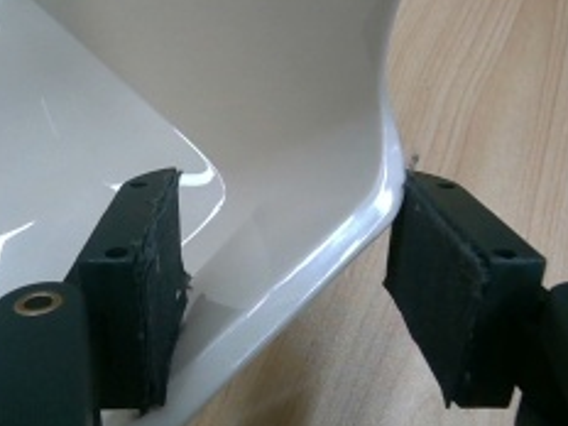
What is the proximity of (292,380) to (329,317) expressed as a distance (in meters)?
0.020

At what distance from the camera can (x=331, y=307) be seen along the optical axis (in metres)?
0.148

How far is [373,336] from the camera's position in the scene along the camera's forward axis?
0.477 feet

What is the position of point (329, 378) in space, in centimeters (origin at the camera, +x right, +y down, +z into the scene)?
(1.2, 4.3, 13.8)

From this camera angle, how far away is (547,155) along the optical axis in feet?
0.605

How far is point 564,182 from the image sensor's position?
180mm

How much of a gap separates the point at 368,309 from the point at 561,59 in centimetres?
13.1

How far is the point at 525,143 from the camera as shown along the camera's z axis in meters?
0.186

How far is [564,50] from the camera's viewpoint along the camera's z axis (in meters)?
0.211

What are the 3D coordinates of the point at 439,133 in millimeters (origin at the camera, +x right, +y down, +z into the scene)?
(52, -27, 183)

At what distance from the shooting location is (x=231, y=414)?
0.131 meters

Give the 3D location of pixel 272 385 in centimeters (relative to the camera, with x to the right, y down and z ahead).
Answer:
(-0.3, 4.4, 13.6)

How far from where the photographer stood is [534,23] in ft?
0.708

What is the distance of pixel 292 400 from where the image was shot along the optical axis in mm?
134
